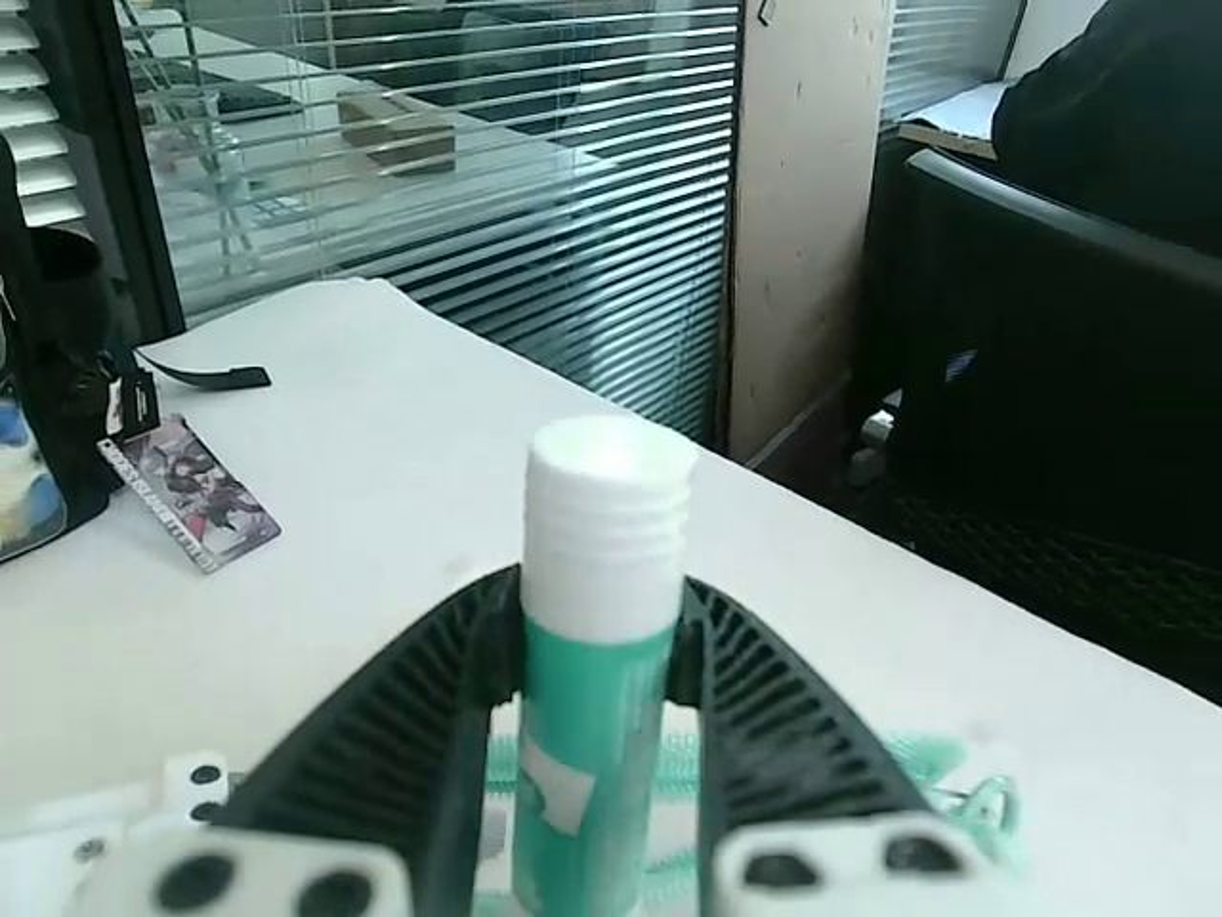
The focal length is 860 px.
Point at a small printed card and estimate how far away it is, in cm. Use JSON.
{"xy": [205, 507], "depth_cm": 49.6}
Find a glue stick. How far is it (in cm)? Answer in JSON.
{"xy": [583, 749], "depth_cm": 12.6}
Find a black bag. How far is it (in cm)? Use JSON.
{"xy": [73, 386], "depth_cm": 46.3}
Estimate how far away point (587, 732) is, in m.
0.125
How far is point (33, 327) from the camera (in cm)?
44.0
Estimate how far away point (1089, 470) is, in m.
0.676
